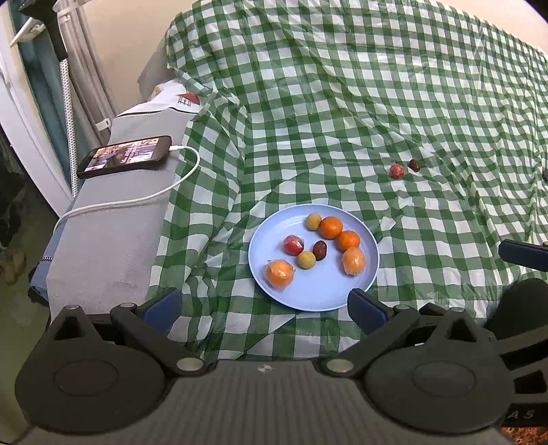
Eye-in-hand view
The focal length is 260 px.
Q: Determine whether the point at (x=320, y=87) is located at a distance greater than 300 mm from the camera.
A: Yes
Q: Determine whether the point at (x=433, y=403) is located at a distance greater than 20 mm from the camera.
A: Yes
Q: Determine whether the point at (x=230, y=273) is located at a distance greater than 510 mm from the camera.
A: No
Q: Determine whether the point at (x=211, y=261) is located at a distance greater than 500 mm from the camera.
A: No
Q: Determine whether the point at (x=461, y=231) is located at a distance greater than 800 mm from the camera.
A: No
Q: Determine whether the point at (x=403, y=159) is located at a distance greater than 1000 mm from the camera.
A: No
